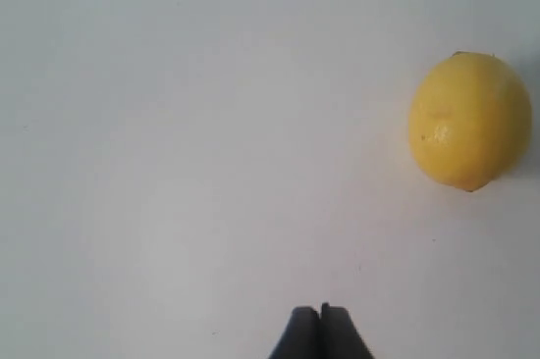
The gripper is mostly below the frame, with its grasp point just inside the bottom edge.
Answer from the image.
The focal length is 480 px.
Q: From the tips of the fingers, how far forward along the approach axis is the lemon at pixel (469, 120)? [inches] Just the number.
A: 4.5
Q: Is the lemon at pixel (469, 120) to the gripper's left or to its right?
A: right
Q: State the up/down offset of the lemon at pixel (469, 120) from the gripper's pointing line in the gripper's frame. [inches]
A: up: 1.4
